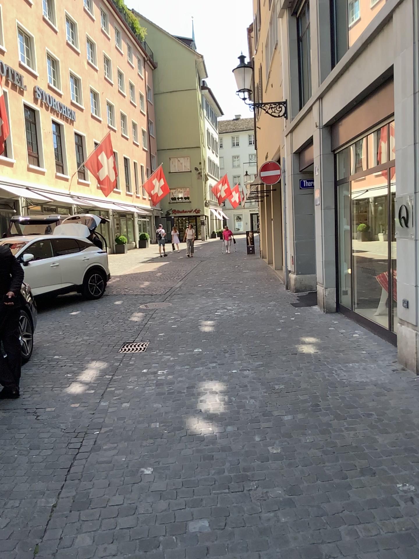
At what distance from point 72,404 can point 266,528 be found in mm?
2493

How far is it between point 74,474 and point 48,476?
0.17m

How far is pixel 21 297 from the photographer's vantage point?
4.95 metres

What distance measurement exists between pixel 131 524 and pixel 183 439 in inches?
40.0

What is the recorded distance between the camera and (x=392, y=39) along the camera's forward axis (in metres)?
4.55

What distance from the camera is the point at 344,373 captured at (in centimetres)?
471

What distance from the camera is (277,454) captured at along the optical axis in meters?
3.19

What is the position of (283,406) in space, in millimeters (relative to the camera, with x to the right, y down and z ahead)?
(634, 1108, 4020)

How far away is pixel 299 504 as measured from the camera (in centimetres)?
261

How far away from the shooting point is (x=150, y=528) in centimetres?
251

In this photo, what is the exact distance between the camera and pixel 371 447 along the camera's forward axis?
10.4ft

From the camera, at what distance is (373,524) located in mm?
2393

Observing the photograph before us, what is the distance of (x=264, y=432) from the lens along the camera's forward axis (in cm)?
355

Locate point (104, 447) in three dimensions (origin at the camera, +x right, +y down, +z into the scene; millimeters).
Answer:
(-789, 1268, 3475)

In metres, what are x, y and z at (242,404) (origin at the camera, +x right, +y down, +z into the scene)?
(0.28, 1.12, 4.14)
